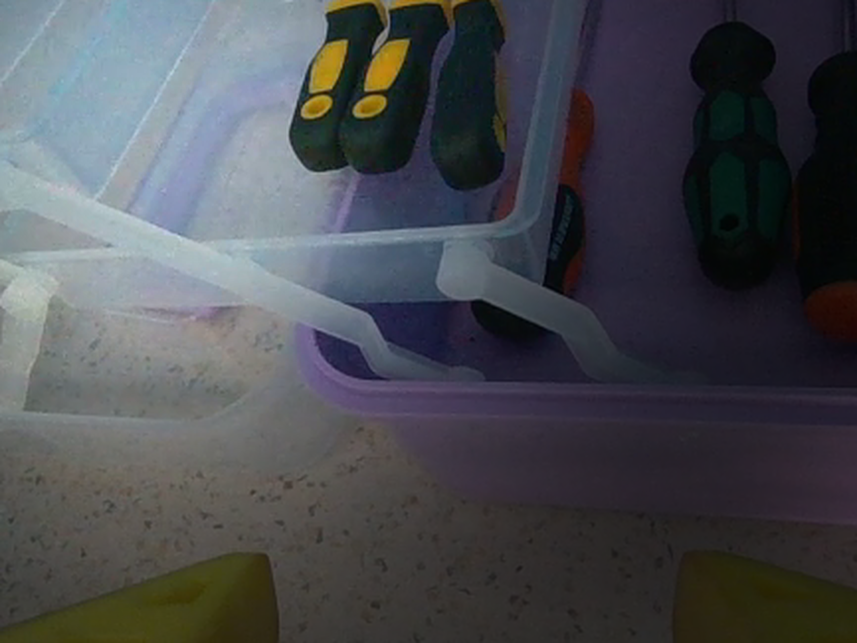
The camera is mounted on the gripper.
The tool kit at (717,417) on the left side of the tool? No.
